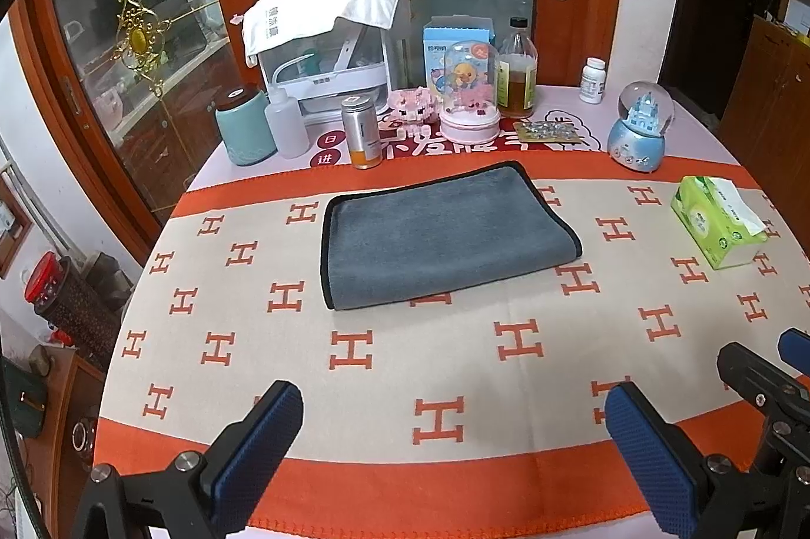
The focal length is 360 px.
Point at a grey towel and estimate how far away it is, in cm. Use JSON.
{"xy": [473, 227], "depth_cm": 44.7}
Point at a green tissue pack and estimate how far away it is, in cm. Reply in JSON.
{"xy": [728, 233], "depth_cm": 37.9}
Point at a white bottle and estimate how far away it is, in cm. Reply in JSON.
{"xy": [594, 73], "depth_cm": 63.7}
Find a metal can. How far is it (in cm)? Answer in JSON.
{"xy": [358, 113], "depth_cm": 48.2}
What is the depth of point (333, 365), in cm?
35.8
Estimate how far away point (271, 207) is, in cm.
51.1
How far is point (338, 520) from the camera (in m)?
0.26
